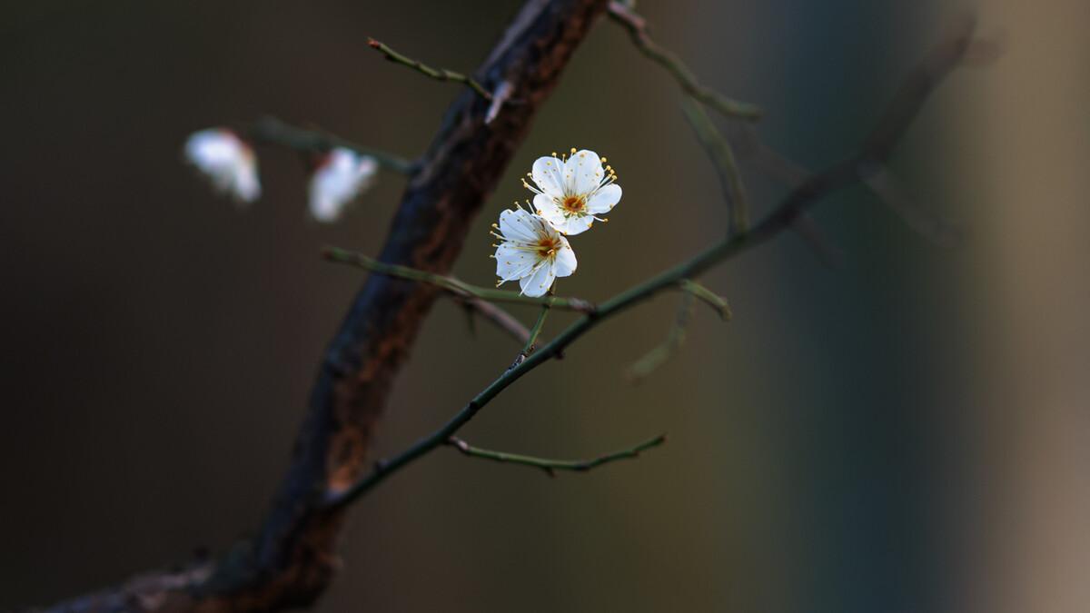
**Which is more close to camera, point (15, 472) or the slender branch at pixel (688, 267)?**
the slender branch at pixel (688, 267)

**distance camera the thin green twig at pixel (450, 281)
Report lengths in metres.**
0.284 metres

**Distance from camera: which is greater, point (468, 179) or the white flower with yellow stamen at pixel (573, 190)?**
point (468, 179)

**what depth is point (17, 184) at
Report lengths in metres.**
0.449 metres

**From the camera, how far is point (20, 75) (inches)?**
17.6 inches

